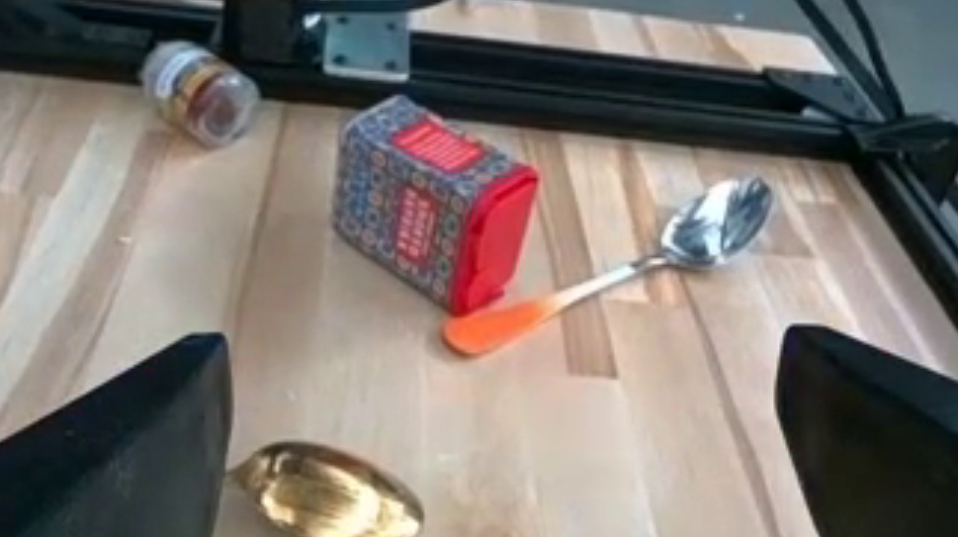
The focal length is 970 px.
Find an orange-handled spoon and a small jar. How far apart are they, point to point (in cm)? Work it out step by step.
Orange-handled spoon: pixel (716, 226), depth ≈ 48.5 cm
Small jar: pixel (200, 93), depth ≈ 50.5 cm
Difference across the image ≈ 27.2 cm
Depth difference = 50.5 - 48.5 = 2.0 cm
Distance = √(difference across the image² + depth difference²) = √(27.2² + 2.0²) = 27.3 cm
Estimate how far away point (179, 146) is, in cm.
51.4
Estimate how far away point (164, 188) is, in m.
0.484
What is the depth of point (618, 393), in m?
0.414
